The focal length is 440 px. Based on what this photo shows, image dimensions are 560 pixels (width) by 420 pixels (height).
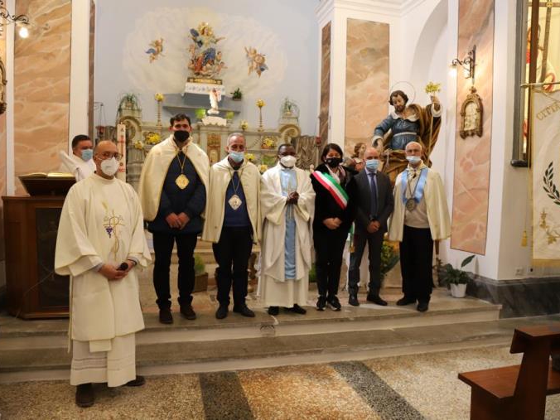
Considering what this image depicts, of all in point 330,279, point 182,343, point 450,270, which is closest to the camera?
point 182,343

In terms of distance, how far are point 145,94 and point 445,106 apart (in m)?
6.87

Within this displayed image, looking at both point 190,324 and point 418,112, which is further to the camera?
point 418,112

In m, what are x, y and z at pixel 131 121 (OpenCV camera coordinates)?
(-3.23, -1.92, 9.40)

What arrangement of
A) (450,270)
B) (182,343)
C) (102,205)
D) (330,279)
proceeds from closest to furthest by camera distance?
(102,205)
(182,343)
(330,279)
(450,270)

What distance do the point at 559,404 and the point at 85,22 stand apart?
621 cm

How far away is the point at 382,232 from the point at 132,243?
2.74 m

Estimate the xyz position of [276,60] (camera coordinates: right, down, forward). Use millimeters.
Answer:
(-99, -3903, 11360)

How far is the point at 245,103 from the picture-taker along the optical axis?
36.9ft

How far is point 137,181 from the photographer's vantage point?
9064 mm

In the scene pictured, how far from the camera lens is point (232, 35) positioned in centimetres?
1119

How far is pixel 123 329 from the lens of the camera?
2.97 m

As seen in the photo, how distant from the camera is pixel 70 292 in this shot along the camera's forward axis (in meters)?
2.98

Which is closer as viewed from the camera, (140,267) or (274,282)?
(140,267)

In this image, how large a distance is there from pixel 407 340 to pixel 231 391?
6.02ft

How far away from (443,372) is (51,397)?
123 inches

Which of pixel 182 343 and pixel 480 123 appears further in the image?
pixel 480 123

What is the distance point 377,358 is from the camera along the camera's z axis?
405 cm

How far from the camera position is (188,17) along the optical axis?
10892mm

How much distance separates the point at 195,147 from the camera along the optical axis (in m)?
4.07

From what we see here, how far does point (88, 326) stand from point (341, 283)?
3.68m

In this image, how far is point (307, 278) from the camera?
4.38 metres

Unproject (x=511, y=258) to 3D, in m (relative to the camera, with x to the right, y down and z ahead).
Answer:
(2.77, 0.57, 5.27)
